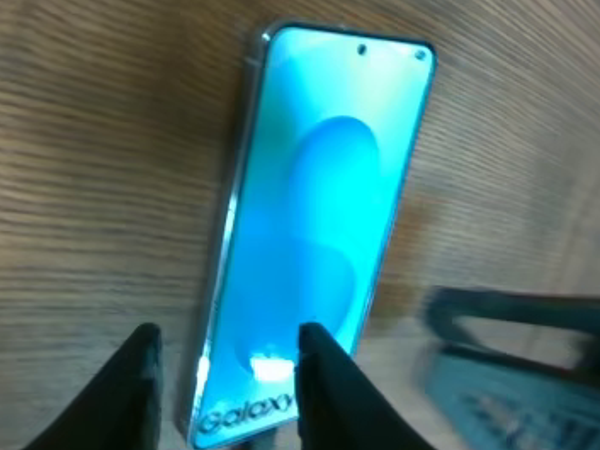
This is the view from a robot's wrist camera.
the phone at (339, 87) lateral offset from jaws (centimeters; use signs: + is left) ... -3.1
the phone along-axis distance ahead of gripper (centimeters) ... 8.3
